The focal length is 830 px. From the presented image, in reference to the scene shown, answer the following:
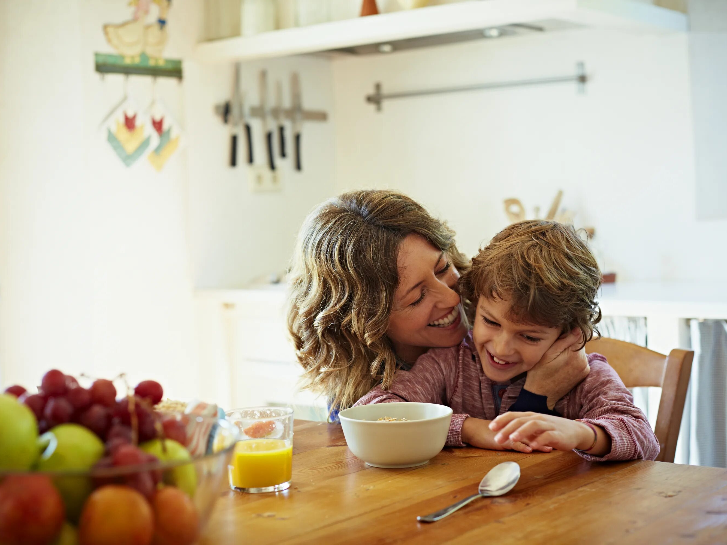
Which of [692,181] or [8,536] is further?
[692,181]

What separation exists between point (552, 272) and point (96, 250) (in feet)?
5.91

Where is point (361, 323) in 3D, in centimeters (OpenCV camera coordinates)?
(0, 8, 139)

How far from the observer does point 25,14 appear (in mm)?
2509

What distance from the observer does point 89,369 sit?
2.66m

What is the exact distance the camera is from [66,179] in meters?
2.60

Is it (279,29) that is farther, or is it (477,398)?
(279,29)

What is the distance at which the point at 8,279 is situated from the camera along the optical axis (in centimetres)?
251

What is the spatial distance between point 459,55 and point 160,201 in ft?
3.97

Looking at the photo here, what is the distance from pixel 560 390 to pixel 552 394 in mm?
15

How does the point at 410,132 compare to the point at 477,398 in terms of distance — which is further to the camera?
the point at 410,132

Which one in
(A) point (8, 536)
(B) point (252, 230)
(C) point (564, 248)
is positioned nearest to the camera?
(A) point (8, 536)

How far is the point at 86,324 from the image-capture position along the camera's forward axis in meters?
2.64

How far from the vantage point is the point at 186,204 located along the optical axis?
2.91m

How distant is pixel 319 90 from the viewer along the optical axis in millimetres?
3362

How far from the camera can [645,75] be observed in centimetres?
267

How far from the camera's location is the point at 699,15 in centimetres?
258

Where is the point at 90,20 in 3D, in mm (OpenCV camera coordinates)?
(-854, -789, 2620)

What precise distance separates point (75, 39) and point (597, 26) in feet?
5.18

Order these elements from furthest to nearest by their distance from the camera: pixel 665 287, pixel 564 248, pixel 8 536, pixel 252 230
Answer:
pixel 252 230, pixel 665 287, pixel 564 248, pixel 8 536

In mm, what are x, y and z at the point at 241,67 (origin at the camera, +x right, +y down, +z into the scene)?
(-446, -748, 3053)

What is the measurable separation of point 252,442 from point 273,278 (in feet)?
6.72

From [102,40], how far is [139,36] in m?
0.14
